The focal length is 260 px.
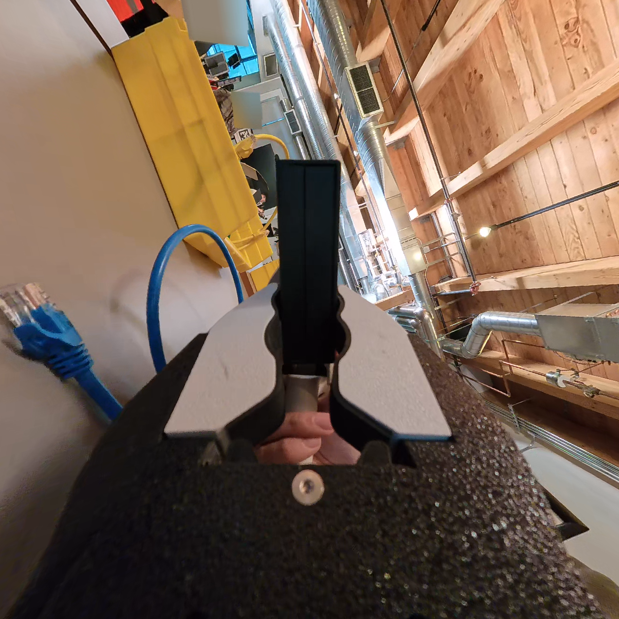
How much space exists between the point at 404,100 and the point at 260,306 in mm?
4360

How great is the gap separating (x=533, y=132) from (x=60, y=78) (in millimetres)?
2971

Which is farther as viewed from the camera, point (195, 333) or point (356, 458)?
point (195, 333)

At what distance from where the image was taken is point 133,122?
0.315 m

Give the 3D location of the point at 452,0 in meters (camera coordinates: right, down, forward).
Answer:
(1.469, -3.178, 2.674)

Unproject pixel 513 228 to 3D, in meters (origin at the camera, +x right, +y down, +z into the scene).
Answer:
(2.331, -0.922, 2.964)

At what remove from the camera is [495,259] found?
3368 millimetres

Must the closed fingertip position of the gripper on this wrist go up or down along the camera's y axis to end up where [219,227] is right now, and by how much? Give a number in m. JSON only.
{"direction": "up", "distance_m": 0.093}

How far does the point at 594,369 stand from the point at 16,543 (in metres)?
4.046

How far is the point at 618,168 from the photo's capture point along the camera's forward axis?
194.8 centimetres

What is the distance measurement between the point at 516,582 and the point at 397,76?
17.285ft

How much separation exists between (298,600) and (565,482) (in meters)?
3.870

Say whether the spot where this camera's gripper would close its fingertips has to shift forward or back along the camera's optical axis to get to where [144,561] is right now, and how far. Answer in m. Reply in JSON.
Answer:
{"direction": "back", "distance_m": 0.103}

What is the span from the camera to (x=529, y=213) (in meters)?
2.724

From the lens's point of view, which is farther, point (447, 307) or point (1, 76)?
point (447, 307)

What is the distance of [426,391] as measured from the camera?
72 millimetres

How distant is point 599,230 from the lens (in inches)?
86.62

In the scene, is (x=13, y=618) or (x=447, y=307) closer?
(x=13, y=618)

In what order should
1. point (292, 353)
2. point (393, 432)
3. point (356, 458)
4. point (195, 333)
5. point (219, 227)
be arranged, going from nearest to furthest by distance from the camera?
point (393, 432) < point (292, 353) < point (356, 458) < point (195, 333) < point (219, 227)

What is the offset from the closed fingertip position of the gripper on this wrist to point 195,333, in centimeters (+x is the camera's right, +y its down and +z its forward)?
(-11.2, 3.5, 11.3)

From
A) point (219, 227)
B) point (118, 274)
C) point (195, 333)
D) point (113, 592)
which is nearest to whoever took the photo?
point (113, 592)

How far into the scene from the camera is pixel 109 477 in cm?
5.4

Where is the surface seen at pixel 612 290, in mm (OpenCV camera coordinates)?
(2630, -161, 2255)

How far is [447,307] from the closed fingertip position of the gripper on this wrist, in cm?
487.8

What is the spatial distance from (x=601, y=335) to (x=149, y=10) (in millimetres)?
3319

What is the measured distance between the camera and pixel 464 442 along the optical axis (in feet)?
0.198

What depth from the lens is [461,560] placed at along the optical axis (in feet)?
0.133
